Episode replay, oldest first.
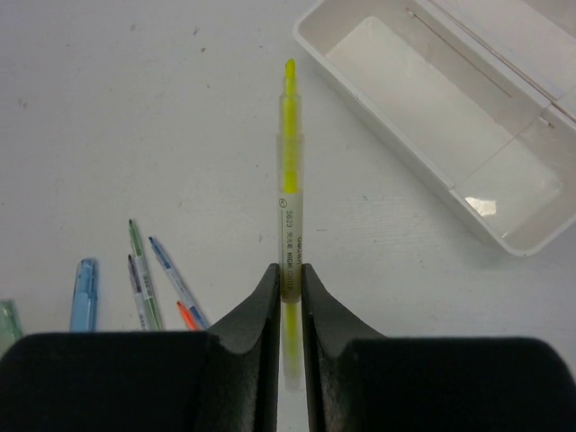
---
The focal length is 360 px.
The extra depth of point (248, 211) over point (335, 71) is 0.068 m.
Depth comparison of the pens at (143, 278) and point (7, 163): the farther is point (7, 163).
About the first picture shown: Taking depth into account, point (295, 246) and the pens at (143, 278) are 0.302 m apart.
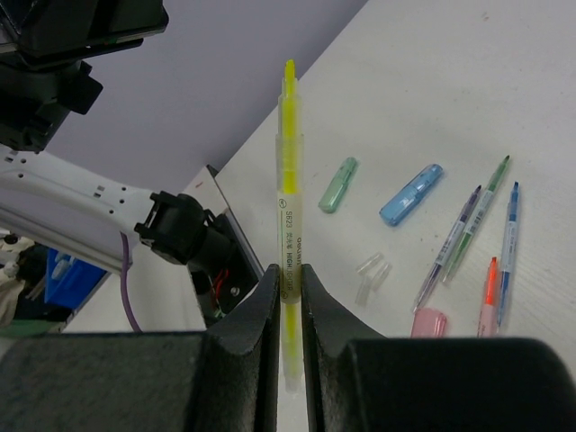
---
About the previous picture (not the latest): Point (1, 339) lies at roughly 0.408 m from the camera.
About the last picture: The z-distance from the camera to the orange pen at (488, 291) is 0.301 m.
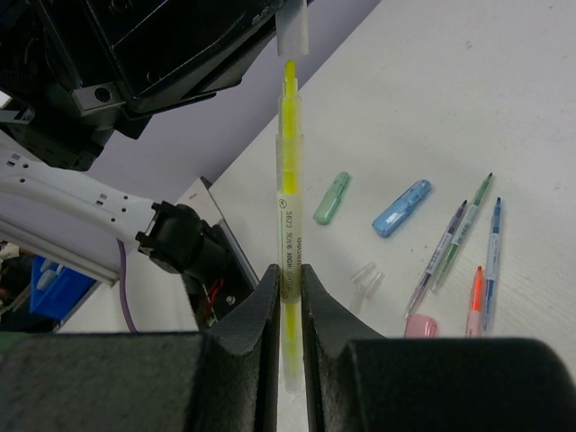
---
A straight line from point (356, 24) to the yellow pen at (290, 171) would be 0.786 m long.
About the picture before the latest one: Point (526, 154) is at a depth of 0.342 m.
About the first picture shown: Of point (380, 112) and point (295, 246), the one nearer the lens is point (295, 246).
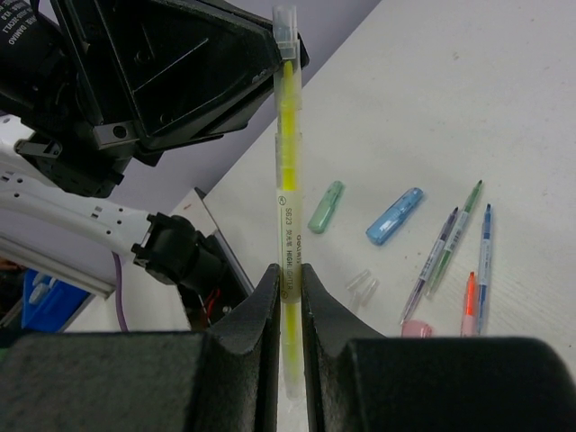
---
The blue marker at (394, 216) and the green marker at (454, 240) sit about 0.077 m from each other.
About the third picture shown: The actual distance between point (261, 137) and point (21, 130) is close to 0.524 m.
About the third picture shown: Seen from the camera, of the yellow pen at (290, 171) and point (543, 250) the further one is point (543, 250).
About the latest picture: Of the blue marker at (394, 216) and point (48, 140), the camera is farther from the blue marker at (394, 216).
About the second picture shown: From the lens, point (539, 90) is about 0.365 m away.
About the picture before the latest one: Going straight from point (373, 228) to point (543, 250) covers 0.182 m.
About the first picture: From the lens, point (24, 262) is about 0.430 m away.
